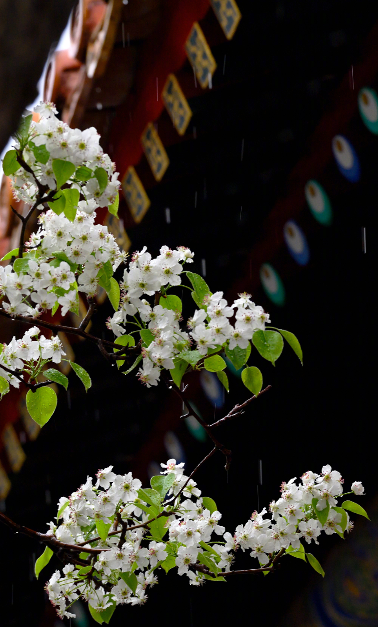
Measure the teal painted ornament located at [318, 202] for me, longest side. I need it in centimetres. 9.2
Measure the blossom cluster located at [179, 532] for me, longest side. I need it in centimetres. 41.7
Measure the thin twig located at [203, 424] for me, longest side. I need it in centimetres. 12.2
